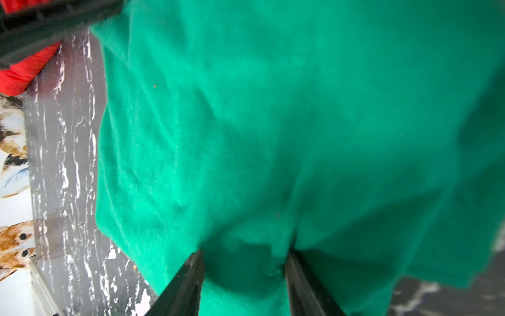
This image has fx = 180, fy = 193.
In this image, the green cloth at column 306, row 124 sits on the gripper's right.
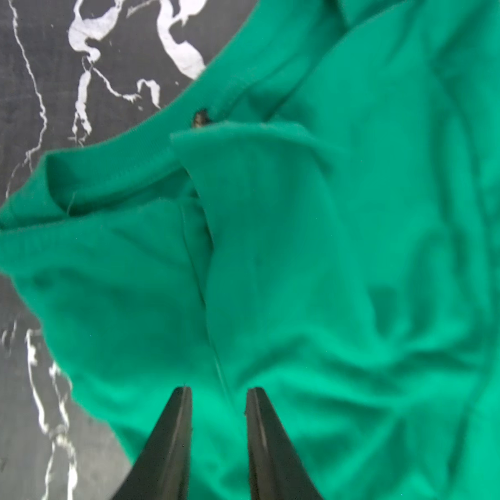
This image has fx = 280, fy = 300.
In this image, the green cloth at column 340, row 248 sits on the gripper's right.
